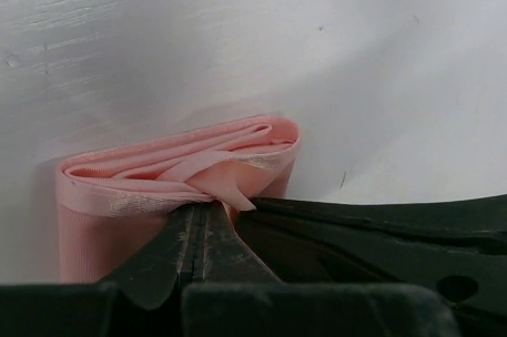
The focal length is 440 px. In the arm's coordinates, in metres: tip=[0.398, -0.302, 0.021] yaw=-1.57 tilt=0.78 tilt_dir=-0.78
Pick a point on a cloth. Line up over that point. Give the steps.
Cloth: pixel (117, 193)
Going straight down, the gripper lands at: (191, 197)
Gap right in the picture ≈ -0.031 m
Gap up in the picture ≈ 0.016 m
Picture right, in the arm's axes = (cos(yaw), sin(yaw)) = (cos(-1.57), sin(-1.57)) = (0.001, -1.000)
Picture up, in the arm's axes = (-sin(yaw), cos(yaw)) = (1.000, 0.001)
Move = gap right × picture right + gap up × picture up = -0.031 × (0.001, -1.000) + 0.016 × (1.000, 0.001) = (0.016, 0.031) m
New position = tip + move = (0.398, -0.302) + (0.016, 0.031) = (0.414, -0.271) m
Length of the move = √(0.016² + 0.031²) = 0.035 m
Already lined up (within 0.02 m)? 0.035 ≥ 0.02, so no
